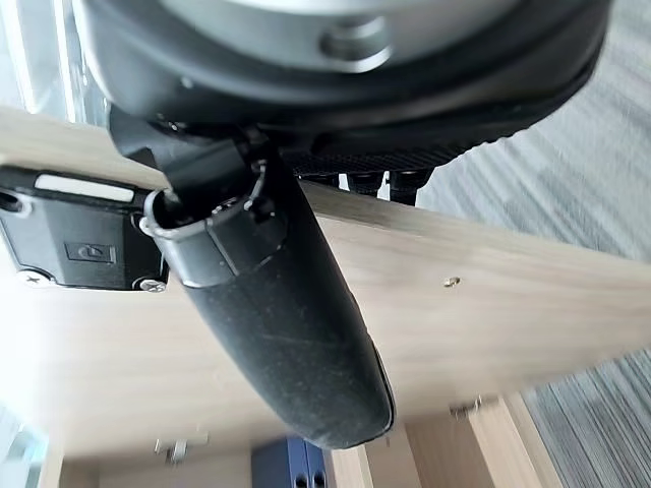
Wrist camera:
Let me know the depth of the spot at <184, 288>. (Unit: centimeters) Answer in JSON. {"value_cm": 6.1}
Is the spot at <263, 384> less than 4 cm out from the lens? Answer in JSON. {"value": false}
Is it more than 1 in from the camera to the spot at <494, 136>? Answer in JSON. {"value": true}
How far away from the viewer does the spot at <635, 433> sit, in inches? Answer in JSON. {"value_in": 18.8}
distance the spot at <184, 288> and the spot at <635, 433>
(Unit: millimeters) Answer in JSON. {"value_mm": 727}
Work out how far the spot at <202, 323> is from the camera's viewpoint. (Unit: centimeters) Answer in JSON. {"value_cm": 13.2}
